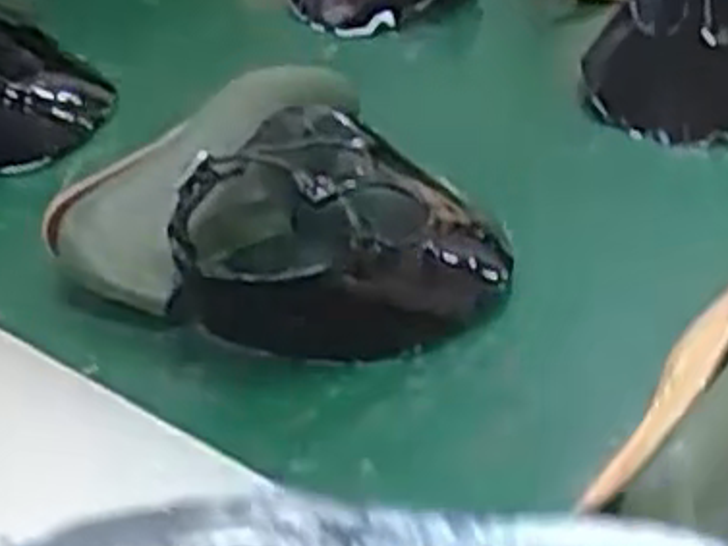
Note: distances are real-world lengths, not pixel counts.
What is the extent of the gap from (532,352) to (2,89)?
405 mm

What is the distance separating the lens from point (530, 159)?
0.817 m

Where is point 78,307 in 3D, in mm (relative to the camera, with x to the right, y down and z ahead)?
(-147, 18, 693)

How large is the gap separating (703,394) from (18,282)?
0.394m

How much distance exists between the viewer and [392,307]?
645 millimetres

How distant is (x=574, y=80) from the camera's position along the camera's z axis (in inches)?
35.13

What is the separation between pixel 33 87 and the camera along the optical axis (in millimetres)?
919

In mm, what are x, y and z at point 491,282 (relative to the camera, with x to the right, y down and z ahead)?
(68, 5, 674)

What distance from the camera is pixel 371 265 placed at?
63.5cm

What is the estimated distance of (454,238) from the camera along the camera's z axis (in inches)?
27.39

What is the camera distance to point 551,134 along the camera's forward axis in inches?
32.85

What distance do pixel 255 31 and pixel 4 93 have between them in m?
0.283

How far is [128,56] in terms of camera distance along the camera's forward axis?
105.6 cm

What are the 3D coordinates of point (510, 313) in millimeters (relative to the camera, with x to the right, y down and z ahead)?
(75, 21, 642)

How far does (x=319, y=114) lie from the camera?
0.712 m

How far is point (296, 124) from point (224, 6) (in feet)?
1.543
